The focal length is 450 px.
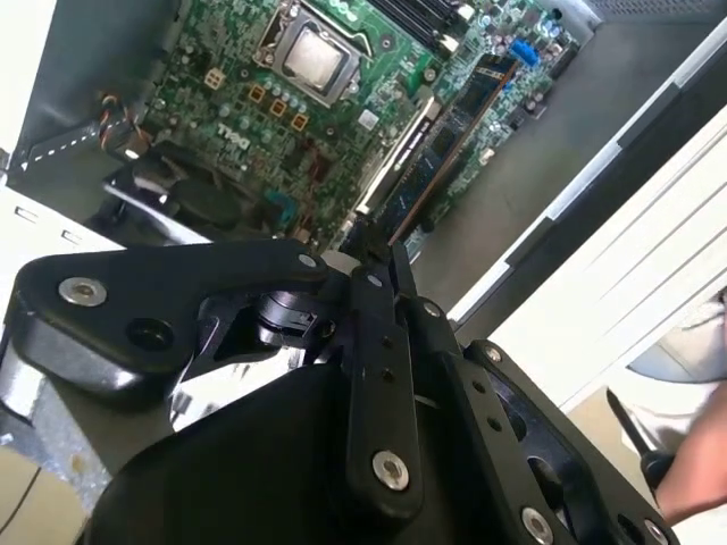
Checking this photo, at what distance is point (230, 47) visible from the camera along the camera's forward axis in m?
0.32

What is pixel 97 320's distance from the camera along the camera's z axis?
0.07 meters

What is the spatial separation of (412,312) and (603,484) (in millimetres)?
57

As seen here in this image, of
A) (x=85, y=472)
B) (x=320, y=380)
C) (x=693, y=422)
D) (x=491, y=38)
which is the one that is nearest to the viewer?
(x=85, y=472)

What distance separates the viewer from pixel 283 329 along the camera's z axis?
107 millimetres

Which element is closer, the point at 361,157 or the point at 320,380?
the point at 320,380

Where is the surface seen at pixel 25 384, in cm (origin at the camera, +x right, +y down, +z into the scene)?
(-5.1, 1.7, 6.7)

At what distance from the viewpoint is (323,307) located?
0.11 meters

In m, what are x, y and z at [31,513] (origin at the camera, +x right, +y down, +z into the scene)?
(-1.332, 0.976, 1.793)

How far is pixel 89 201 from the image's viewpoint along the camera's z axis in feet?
0.80

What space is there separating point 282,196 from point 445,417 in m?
0.32

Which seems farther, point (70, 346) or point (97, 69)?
point (97, 69)

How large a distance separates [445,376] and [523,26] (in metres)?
0.32

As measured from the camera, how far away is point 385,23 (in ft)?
1.04

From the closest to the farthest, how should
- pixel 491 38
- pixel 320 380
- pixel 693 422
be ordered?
pixel 320 380, pixel 491 38, pixel 693 422

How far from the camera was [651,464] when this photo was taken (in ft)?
2.46

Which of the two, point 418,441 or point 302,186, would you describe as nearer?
point 418,441

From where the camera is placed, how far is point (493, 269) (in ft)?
0.80

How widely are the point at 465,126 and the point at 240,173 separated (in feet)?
0.86

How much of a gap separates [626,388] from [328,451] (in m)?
0.93

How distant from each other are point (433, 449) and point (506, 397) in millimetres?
32

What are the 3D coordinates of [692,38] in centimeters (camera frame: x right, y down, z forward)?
(16.9, -12.0, 22.8)

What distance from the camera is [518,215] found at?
0.958ft
